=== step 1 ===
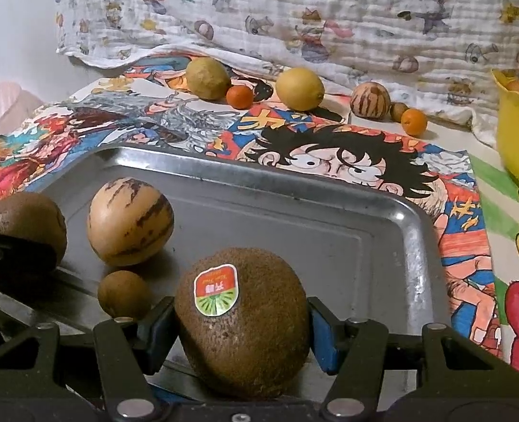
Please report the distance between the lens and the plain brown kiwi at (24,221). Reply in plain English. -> Maybe 0.175 m.
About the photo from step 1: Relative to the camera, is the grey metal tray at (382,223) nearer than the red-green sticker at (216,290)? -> no
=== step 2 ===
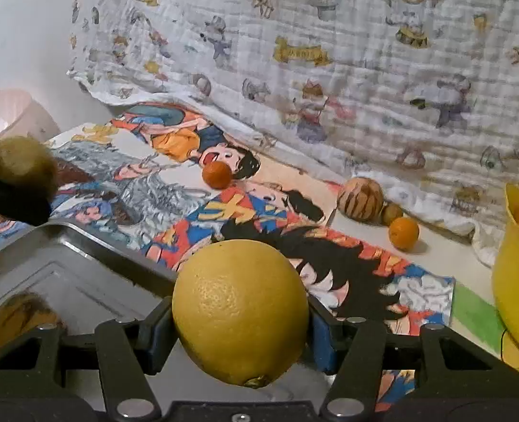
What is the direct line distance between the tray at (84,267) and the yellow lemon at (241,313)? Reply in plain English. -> Close to 0.212 m.
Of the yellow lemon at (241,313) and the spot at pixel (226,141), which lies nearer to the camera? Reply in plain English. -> The yellow lemon at (241,313), it seems.
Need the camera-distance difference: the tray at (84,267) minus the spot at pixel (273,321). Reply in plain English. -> Close to 0.159 m.
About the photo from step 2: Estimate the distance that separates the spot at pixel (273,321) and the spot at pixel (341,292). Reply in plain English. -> ~0.197 m
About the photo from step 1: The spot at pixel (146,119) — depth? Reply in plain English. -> 0.397 m, roughly.
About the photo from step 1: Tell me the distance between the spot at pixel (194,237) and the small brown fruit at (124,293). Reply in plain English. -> It comes to 0.082 m.
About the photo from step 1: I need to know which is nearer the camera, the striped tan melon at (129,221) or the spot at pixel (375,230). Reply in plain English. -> Looks like the striped tan melon at (129,221).
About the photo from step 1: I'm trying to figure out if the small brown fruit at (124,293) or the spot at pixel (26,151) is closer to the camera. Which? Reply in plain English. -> Looks like the small brown fruit at (124,293).
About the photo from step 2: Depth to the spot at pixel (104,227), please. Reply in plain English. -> Roughly 0.311 m from the viewpoint.
